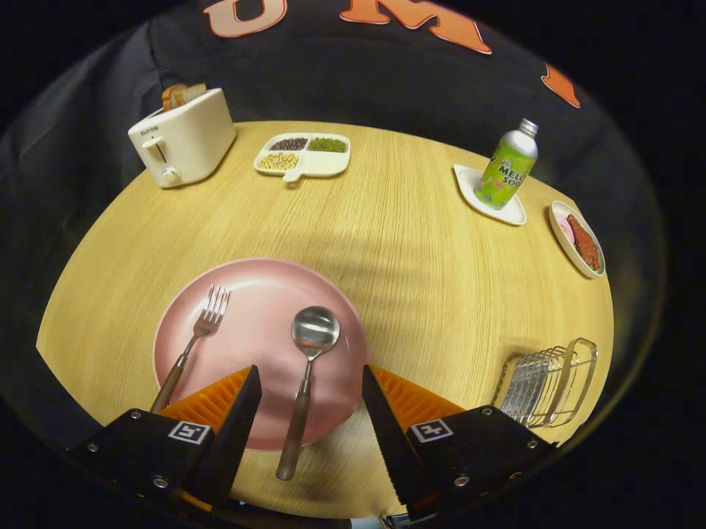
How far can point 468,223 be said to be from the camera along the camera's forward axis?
33.3 cm

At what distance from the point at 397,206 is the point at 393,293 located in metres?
0.155

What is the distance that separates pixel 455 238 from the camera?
1.025 ft

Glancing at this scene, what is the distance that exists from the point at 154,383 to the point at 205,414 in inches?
7.40

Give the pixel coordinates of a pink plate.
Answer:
[262, 294]

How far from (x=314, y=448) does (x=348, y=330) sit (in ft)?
0.453

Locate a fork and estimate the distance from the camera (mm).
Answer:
(207,323), 203 mm

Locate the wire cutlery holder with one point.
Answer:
[545,386]

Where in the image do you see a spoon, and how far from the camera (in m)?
(306, 375), 0.190 m

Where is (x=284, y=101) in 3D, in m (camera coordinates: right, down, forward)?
(-0.177, -0.578, 0.549)

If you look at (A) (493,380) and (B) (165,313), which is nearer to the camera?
(B) (165,313)

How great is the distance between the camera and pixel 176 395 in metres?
0.148

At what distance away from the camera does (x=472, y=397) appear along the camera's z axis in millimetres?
194

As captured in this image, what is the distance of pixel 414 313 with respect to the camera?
0.246 m

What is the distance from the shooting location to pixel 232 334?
207 mm

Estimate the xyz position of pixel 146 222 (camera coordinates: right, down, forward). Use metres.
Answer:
(-0.338, -0.087, 0.288)

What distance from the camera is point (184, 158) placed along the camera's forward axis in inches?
11.27

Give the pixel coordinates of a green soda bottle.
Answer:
(506, 167)

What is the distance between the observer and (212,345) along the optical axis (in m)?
0.197

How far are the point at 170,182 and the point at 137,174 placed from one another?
24.84 inches

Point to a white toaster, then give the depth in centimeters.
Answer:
[184,139], 25.9 centimeters

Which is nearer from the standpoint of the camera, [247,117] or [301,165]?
[301,165]
